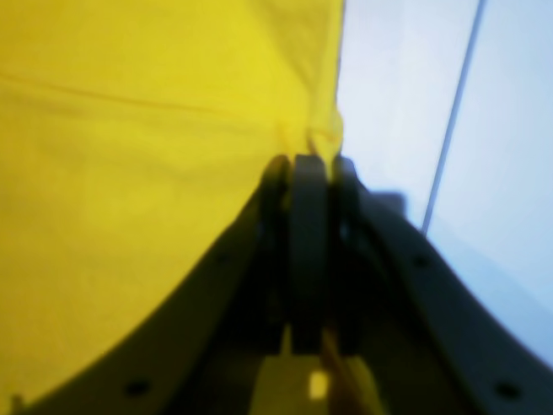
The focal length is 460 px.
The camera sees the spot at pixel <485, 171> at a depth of 11 centimeters.
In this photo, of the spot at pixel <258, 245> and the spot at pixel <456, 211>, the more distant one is the spot at pixel <456, 211>.
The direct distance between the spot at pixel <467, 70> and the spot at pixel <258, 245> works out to 6 centimeters.
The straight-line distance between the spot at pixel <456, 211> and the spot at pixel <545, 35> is 4 centimeters.
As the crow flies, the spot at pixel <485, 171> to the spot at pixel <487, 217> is 1 centimeter.
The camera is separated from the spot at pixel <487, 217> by 11 centimeters.
